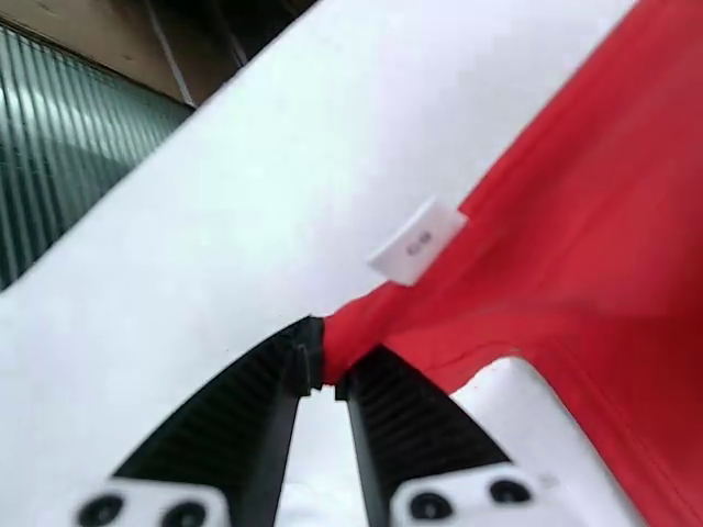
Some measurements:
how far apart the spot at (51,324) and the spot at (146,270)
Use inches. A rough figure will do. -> approx. 5 inches
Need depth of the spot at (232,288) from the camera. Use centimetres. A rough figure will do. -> approx. 37 centimetres
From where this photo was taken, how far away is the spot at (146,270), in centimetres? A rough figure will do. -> approx. 42 centimetres
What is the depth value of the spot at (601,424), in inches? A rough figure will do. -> approx. 9 inches
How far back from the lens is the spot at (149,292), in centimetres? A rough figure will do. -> approx. 41 centimetres
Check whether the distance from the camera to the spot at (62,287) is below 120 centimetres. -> yep
